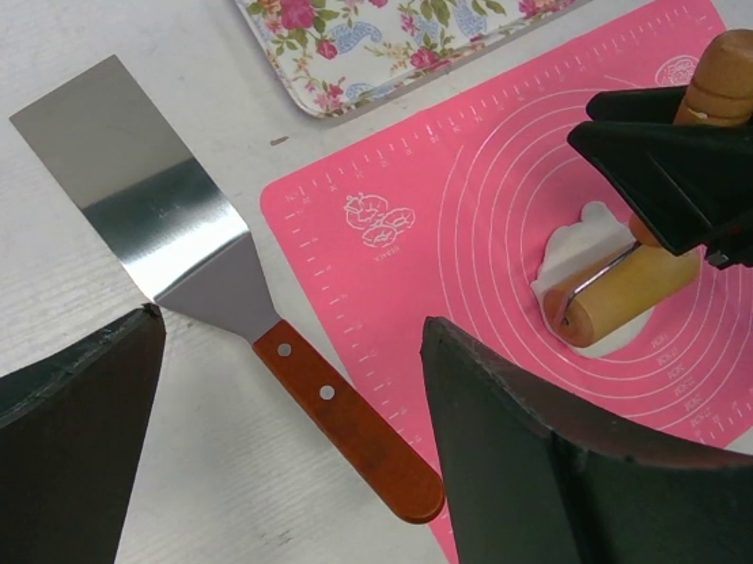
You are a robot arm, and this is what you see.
Prompt: Moving straight at a fixed speed, which of the dough at pixel column 590, row 239 or the wooden rolling pin at pixel column 738, row 63 would take the camera fewer seconds to touch?
Response: The wooden rolling pin.

Prompt: In a frame centered on the metal spatula at pixel column 98, row 133 with image x pointing right, is the x coordinate of the wooden rolling pin at pixel column 738, row 63 positive or negative?
Response: Positive.

Prompt: To crop the metal spatula at pixel column 98, row 133 out of this picture while leaving the dough at pixel column 590, row 239 in, which edge, right or left, should the crop come from?
Response: Left.

Prompt: With the camera's leftward direction counted as positive, is the sideways correction the gripper needs to line up with the wooden rolling pin at pixel column 738, row 63 negative or positive?
Response: Negative.

